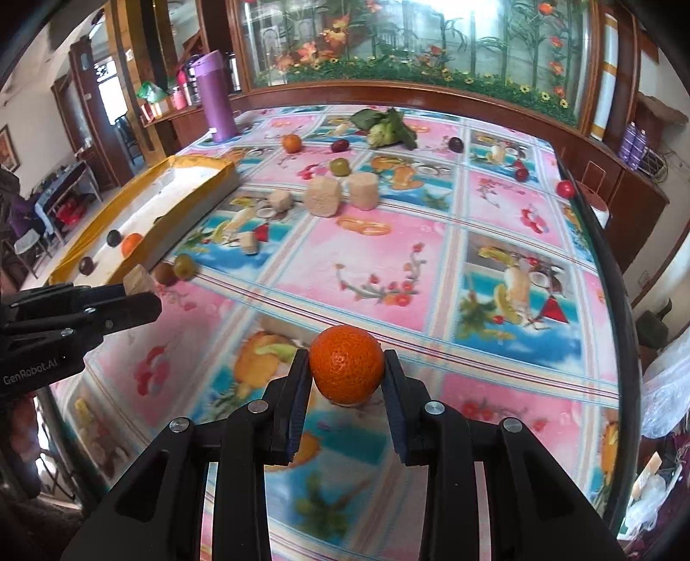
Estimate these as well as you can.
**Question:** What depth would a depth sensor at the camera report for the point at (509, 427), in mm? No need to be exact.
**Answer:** 62

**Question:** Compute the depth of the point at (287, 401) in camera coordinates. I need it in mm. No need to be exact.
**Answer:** 82

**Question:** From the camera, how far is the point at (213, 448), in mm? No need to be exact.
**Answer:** 63

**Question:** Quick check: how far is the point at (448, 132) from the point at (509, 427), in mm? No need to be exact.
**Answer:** 474

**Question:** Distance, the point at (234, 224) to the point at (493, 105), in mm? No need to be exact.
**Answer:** 1167

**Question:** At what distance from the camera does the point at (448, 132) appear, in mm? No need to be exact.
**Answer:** 385

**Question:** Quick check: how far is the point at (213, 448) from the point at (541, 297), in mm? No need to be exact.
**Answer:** 248

